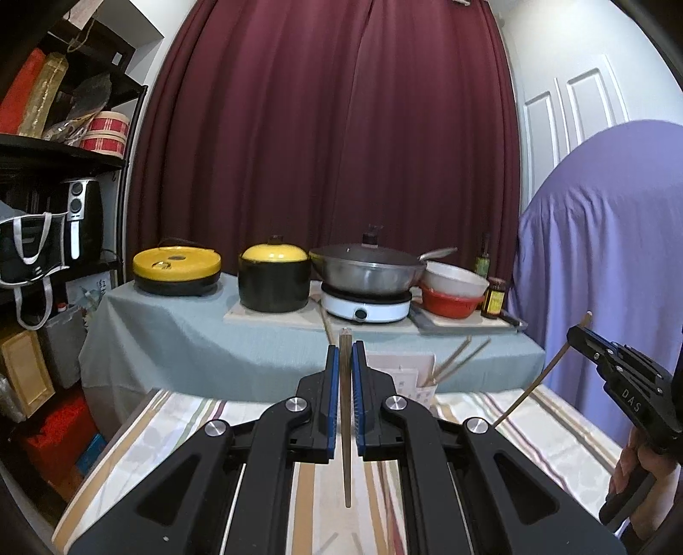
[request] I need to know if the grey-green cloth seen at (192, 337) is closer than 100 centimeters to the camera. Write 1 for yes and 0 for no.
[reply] 1
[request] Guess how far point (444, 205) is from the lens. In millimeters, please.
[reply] 1039 millimeters
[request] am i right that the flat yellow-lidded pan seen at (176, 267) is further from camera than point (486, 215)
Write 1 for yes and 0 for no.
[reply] 0
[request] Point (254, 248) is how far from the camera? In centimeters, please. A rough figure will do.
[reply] 69 centimeters
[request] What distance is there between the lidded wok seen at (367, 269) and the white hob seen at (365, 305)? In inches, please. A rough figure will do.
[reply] 4 inches
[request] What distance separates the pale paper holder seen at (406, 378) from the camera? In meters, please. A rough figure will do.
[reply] 0.40 meters
